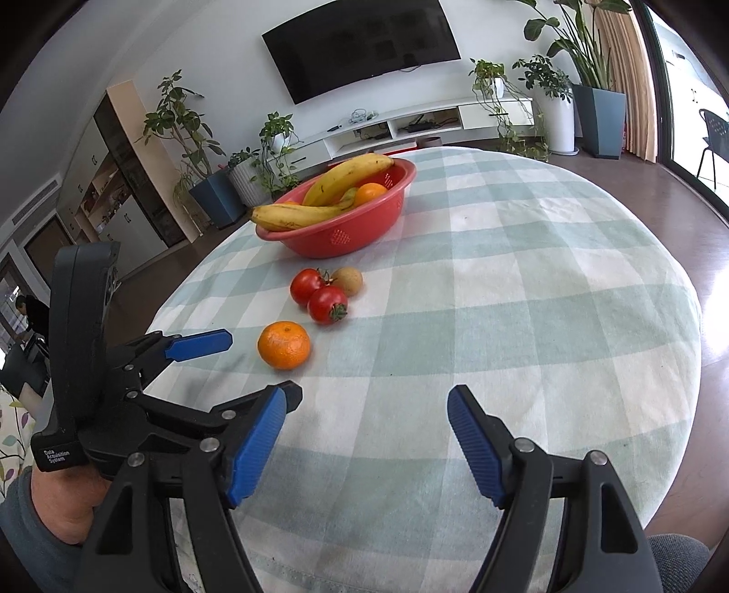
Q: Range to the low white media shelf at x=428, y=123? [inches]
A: approx. 65.3 inches
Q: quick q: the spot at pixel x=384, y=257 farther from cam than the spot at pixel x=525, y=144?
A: nope
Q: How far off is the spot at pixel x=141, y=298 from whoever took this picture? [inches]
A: approx. 86.8 inches
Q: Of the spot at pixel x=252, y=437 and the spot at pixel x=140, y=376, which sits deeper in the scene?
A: the spot at pixel x=140, y=376
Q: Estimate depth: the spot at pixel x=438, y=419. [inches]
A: approx. 5.5 inches
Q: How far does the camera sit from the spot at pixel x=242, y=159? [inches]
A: approx. 75.0 inches
